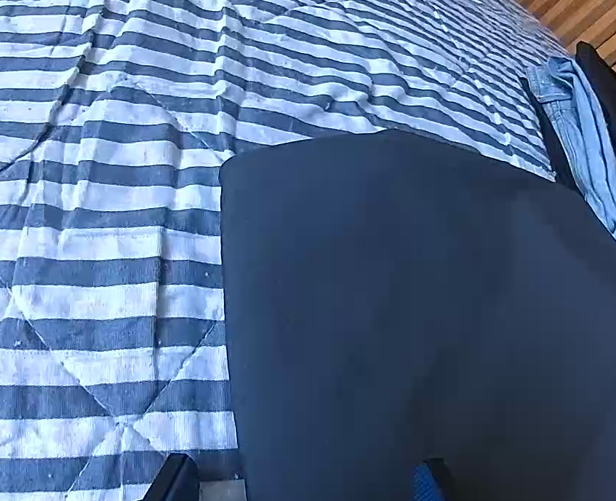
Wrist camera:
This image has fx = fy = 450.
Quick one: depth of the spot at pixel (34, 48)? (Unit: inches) 7.4 in
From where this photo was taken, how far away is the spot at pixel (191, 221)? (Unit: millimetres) 172 mm
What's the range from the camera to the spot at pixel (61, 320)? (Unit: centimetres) 13.2 cm
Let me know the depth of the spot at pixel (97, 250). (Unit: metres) 0.150 m
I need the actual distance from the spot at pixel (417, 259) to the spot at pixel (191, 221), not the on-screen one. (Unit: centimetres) 9.5 cm
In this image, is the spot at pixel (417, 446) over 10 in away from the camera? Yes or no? no
